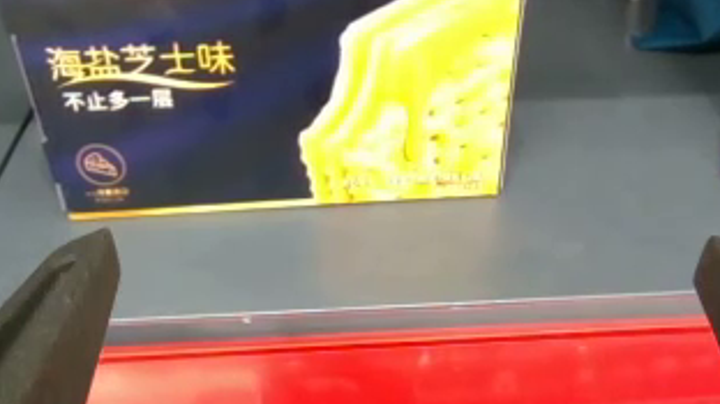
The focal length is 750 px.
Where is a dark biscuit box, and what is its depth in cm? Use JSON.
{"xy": [259, 38], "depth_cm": 25.3}
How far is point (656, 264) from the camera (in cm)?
25.4
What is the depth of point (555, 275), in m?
0.251
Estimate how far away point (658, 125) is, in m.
0.328
